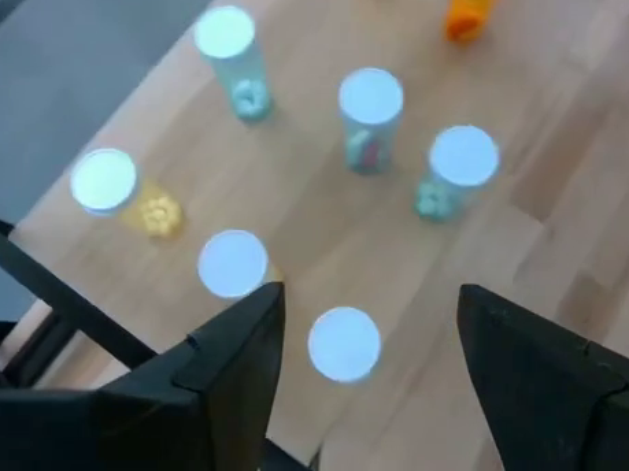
Assuming the orange bottle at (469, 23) stays put, should the white cap at (344, 334) be carried down or up in the picture to reach it?
up
From the camera's view, does the orange bottle sit to the right or to the left of the white cap at (344, 334)?
right
Is the white cap at (344, 334) wider than a width of 50mm? (Y/N)
N
The white cap at (344, 334) stays put while the orange bottle is moved to it. Is that move closer to the camera or farther from the camera?
closer
